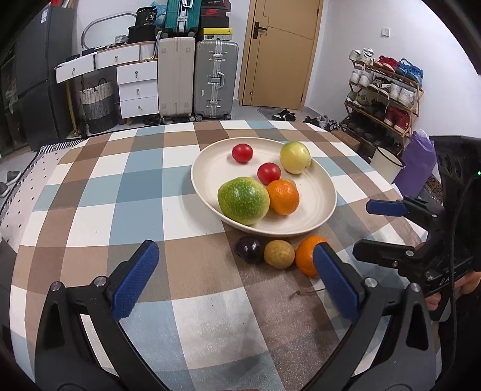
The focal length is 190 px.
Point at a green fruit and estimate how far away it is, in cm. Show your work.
Pixel: (243, 200)
Opposite edges: (225, 182), (261, 218)
Apparent size = sqrt((261 - 225)^2 + (218 - 182)^2) = 51 px
Actual size ≈ 5.8 cm
Depth = focal length * actual size / apparent size = 190 * 5.8 / 51 = 21.6 cm
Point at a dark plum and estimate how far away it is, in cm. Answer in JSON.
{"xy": [249, 249], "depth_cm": 18.4}
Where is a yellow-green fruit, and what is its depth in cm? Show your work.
Pixel: (294, 157)
Opposite edges: (283, 145), (305, 169)
Apparent size = sqrt((305 - 283)^2 + (169 - 145)^2) = 33 px
Actual size ≈ 5.6 cm
Depth = focal length * actual size / apparent size = 190 * 5.6 / 33 = 32.2 cm
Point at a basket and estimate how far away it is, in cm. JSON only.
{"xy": [98, 105], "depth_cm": 117.4}
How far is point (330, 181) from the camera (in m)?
0.281
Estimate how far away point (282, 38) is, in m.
1.883
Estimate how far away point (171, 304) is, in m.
0.148
